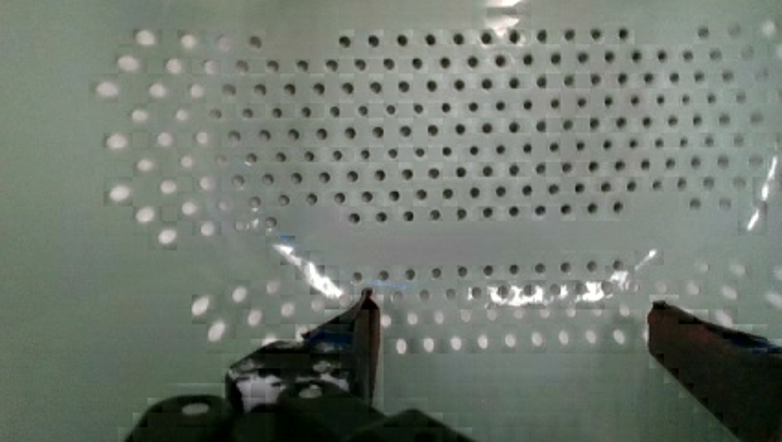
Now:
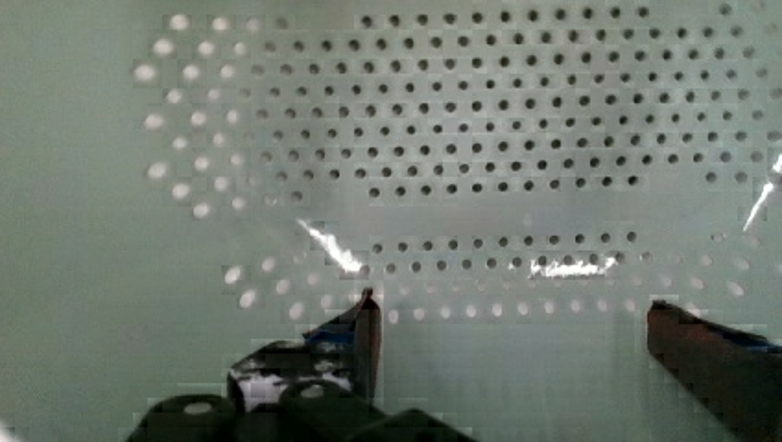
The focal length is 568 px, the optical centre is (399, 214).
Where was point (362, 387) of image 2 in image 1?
on the gripper
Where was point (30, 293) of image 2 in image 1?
out of view
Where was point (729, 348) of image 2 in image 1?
on the gripper
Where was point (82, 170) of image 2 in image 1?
out of view
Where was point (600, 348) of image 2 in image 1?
out of view
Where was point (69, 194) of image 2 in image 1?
out of view
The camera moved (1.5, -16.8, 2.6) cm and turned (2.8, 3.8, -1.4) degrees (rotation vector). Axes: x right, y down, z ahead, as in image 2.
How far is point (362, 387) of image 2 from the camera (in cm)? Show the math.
Same point in image 1: it moves with the camera, so can't triangulate
Depth by eye ≈ 11.7 cm
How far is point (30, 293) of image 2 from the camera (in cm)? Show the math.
Same point in image 1: out of view, so can't triangulate
Depth by eye ≈ 18.3 cm
